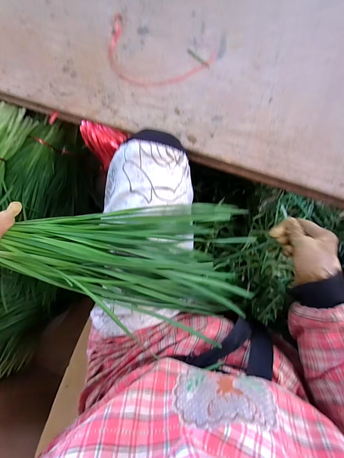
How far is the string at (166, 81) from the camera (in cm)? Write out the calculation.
Endpoints: (112, 25), (216, 61)
True size ~ 20.7 cm
Size in the image = sqrt((216 - 112)**2 + (61 - 25)**2) = 110 px
Focal length ~ 240 px
Distance = focal length * true size / size in the image = 240 * 20.7 / 110 = 45.2 cm
